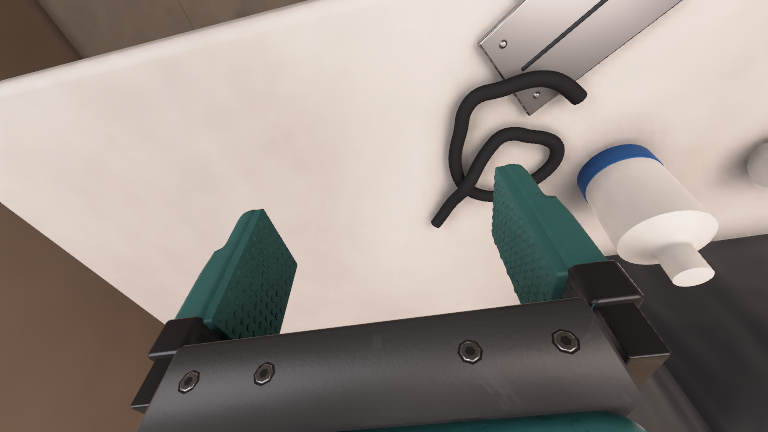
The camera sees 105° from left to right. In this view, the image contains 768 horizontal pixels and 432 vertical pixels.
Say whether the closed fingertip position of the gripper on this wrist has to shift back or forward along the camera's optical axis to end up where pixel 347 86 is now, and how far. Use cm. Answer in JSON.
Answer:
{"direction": "forward", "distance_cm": 14.5}

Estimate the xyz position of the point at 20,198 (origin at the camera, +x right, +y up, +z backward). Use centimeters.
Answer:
(-43.5, 2.1, -35.3)

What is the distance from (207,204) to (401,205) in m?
0.240

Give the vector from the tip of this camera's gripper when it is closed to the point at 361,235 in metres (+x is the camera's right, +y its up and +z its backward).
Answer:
(-0.030, -0.024, -0.273)

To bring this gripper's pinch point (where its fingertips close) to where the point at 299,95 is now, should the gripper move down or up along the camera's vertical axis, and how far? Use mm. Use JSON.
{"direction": "up", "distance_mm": 117}

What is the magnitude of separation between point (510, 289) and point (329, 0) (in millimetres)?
466

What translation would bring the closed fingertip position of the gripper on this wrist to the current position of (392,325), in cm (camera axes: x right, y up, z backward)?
(0.2, -2.2, 6.6)

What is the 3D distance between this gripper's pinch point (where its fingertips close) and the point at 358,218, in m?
0.255

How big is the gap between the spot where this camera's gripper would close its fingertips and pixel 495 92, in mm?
199

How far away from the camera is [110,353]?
94.7 centimetres

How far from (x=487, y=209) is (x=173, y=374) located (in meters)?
0.362

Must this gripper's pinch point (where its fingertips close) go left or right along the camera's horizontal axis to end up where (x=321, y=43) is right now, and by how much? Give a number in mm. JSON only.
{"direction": "left", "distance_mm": 53}

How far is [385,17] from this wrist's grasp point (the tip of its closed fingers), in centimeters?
19.9

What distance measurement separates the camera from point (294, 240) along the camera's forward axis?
1.339ft

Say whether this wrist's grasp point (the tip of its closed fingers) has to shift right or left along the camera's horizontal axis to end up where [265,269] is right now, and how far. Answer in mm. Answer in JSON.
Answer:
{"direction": "left", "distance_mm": 47}

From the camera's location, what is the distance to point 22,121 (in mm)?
293

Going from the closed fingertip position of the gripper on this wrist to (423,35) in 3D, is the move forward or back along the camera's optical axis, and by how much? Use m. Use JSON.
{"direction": "forward", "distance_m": 0.119}

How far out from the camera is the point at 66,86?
10.71 inches

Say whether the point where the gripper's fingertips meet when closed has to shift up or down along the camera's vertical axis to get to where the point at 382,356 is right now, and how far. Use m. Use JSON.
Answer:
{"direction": "down", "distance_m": 0.026}

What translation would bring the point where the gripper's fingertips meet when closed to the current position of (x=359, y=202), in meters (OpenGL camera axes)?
(-0.030, 0.019, -0.235)
